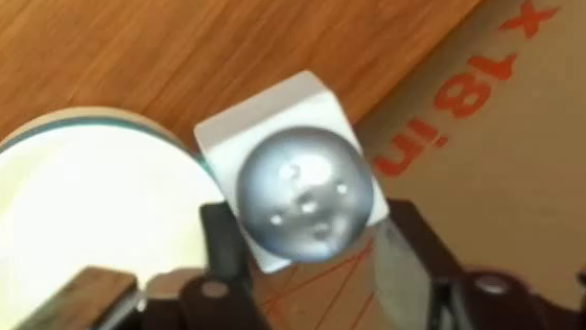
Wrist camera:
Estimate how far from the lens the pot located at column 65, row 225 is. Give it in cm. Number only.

32.4

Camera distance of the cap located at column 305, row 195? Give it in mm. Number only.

161

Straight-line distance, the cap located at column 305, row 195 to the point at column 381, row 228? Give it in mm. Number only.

19

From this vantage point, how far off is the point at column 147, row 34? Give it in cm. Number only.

34.7

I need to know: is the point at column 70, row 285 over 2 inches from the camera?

Yes

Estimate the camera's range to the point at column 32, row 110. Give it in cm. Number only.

34.3

